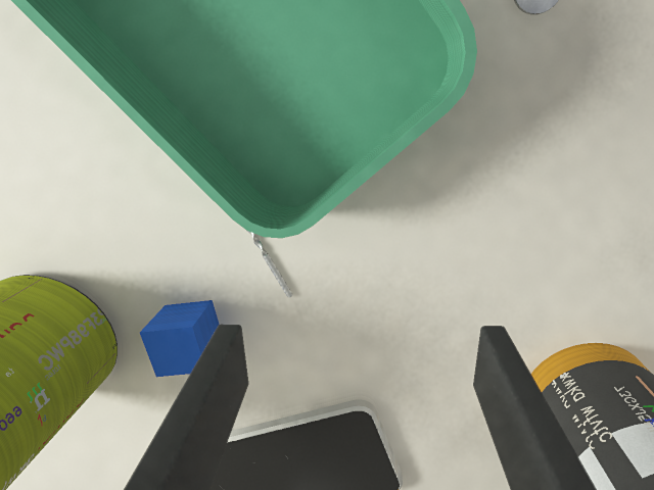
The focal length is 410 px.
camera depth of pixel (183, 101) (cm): 18.2
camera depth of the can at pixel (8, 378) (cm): 17.1
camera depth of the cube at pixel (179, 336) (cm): 19.9
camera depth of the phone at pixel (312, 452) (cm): 24.3
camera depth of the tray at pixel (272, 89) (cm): 17.6
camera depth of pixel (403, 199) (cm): 19.1
